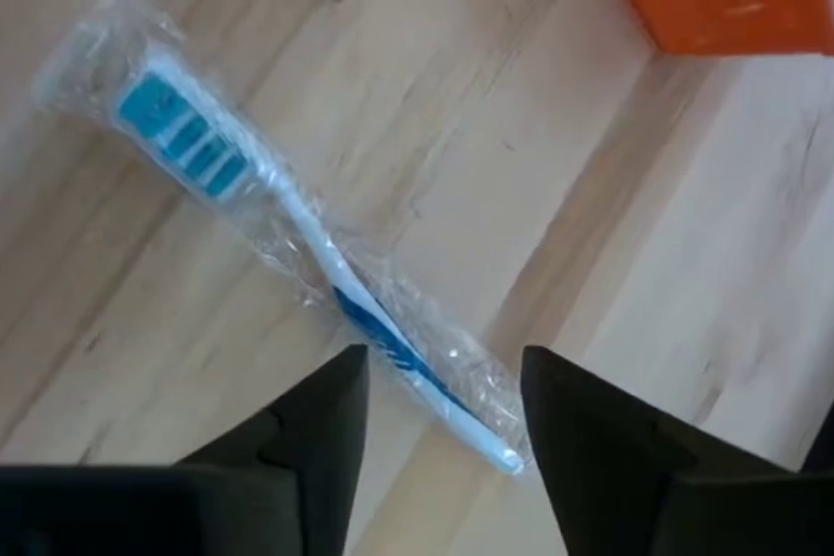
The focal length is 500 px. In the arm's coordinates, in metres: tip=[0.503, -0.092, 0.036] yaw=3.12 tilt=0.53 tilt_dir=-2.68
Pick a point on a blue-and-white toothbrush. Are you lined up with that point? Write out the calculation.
Blue-and-white toothbrush: at (385, 332)
Spot straight below the gripper: (373, 329)
Gap right in the picture ~ 0.003 m
Gap up in the picture ~ -0.002 m
Picture right, in the arm's axes = (cos(yaw), sin(yaw)) = (cos(3.12), sin(3.12)) = (-1.000, 0.022)
Picture up, in the arm's axes = (-sin(yaw), cos(yaw)) = (-0.022, -1.000)
Move = gap right * picture right + gap up * picture up = 0.003 * (-1.000, 0.022) + (-0.002) * (-0.022, -1.000) = (-0.003, 0.002) m
Target = tip + move = (0.503, -0.092) + (-0.003, 0.002) = (0.500, -0.090) m
Distance to move = sqrt((-0.003)**2 + 0.002**2) = 0.004 m
Lined up (within 0.02 m)? 0.004 < 0.02, so yes
